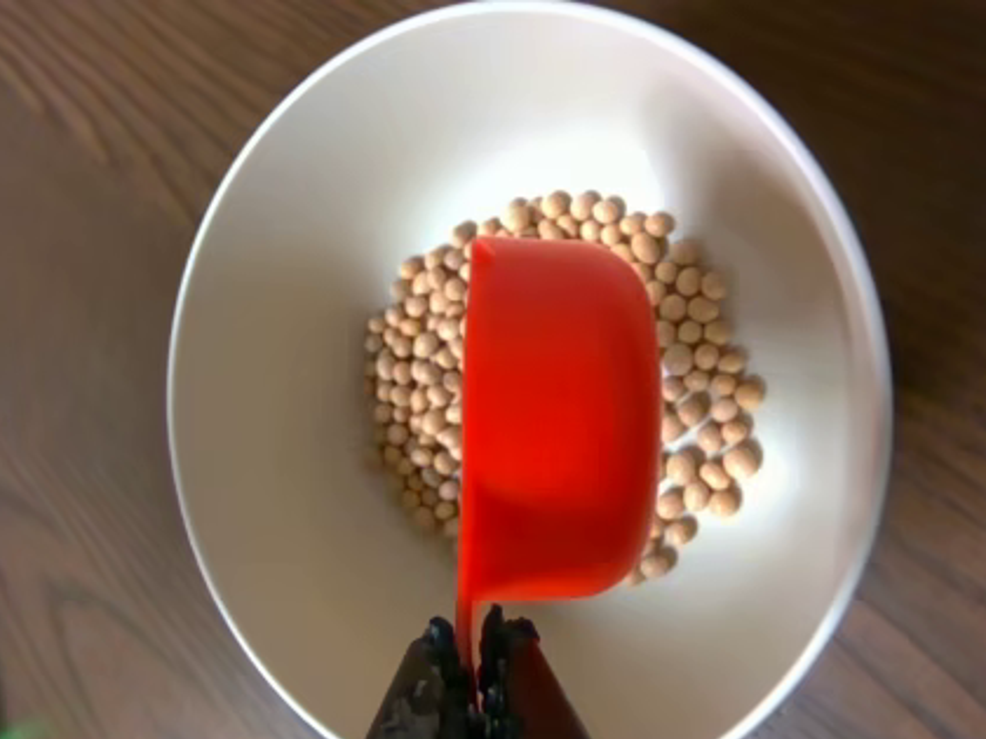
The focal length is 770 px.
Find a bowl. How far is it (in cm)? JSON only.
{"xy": [501, 102], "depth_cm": 18.1}
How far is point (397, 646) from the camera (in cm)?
20.6
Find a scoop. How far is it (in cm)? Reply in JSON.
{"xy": [559, 341], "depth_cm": 9.8}
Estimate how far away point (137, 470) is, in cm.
36.4
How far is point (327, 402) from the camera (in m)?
0.23
